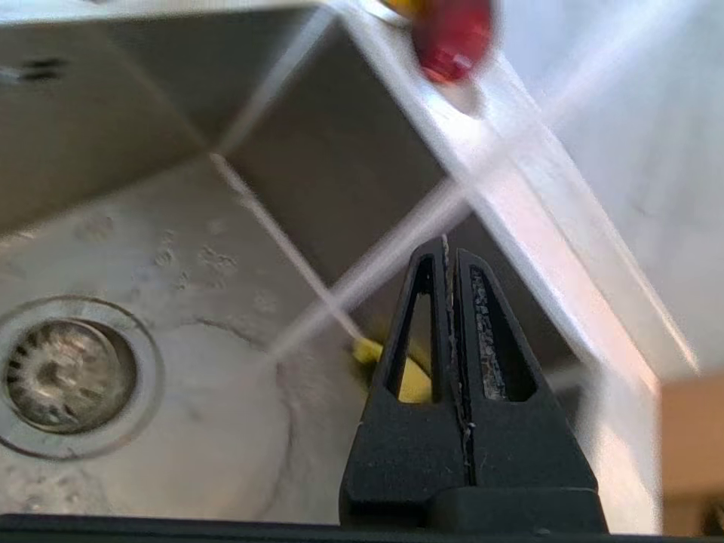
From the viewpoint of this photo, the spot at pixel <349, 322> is 22.0 inches away.
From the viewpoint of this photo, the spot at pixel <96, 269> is 16.0 inches away.
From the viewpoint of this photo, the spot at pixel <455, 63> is 16.6 inches away.
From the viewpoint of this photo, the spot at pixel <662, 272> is 19.7 inches away.
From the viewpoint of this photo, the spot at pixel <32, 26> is 9.1 inches away.
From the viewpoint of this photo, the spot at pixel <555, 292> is 18.0 inches away.
